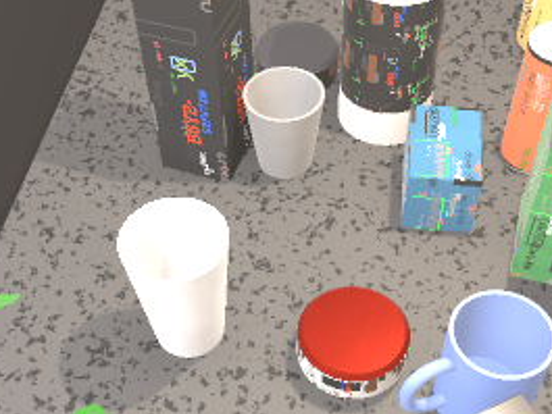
depth reading for pixel [236, 157]: 77.4 cm
measured depth of the box at [196, 48]: 66.6 cm
range to pixel [192, 300]: 58.2 cm
foreground pick, pixel [298, 9] vs pixel [311, 385]: Pixel [311, 385]
